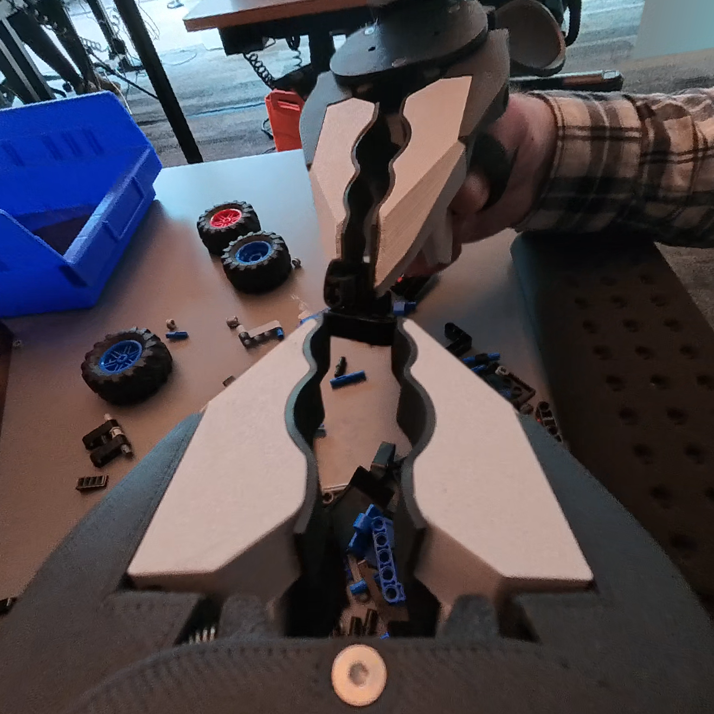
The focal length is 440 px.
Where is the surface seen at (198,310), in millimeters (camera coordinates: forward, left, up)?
(364, 131, 37)

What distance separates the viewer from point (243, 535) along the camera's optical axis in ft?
0.222

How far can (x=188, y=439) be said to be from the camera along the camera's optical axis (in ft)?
0.286

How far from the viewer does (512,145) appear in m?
0.238

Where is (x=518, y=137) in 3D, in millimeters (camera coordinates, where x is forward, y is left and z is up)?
(240, -87, 118)

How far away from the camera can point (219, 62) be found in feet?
10.536

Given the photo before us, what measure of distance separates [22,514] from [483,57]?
1.130 feet

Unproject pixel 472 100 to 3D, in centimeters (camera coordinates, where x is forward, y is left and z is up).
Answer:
(16.9, -4.4, 9.7)

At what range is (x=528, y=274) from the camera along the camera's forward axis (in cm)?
31.0

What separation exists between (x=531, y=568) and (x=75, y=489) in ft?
0.959

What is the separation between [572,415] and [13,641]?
0.240m

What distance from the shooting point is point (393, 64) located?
0.194 m

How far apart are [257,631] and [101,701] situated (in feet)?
0.057

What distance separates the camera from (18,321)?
1.287 ft

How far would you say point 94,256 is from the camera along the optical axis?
370 millimetres

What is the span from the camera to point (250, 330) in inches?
13.39
